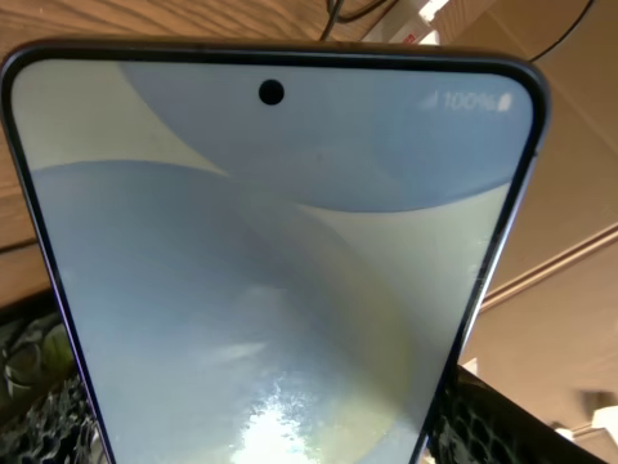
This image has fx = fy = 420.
[request] Depth of the point at (x=385, y=129) from the viewer?
(A) 0.112 m (B) 0.034 m (C) 0.062 m
[reply] C
[request] depth from camera for the point at (x=601, y=155)
(A) 0.530 m (B) 1.076 m (C) 0.755 m
[reply] C
[request] please estimate depth for the point at (x=394, y=338)
(A) 0.145 m (B) 0.081 m
[reply] B
[request] Next, the distance between the point at (x=296, y=154) and the point at (x=110, y=58).
(A) 0.029 m (B) 0.015 m
[reply] A
[request] Distance, the point at (x=431, y=212) to the point at (x=601, y=155)?
(A) 0.847 m (B) 1.345 m
[reply] A
[request] Estimate the camera's range to the point at (x=290, y=393).
(A) 0.087 m (B) 0.171 m
[reply] A
